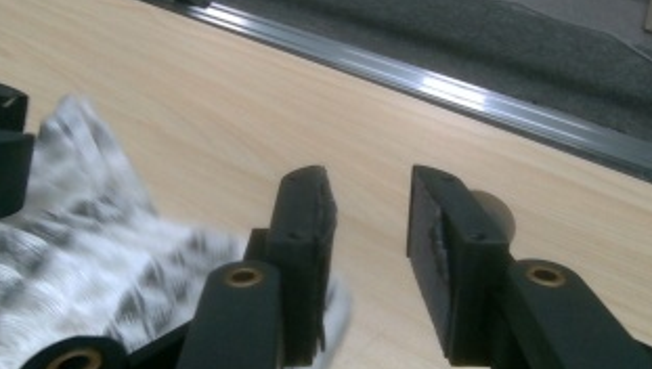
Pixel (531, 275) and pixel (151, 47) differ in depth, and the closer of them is pixel (531, 275).
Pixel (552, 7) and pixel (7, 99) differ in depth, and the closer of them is pixel (7, 99).
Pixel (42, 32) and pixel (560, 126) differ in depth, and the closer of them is pixel (42, 32).
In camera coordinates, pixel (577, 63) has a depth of 122.1 cm.
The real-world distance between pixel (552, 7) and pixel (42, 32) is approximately 137.1 cm.
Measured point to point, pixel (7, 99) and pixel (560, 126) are 117.1 cm apart.
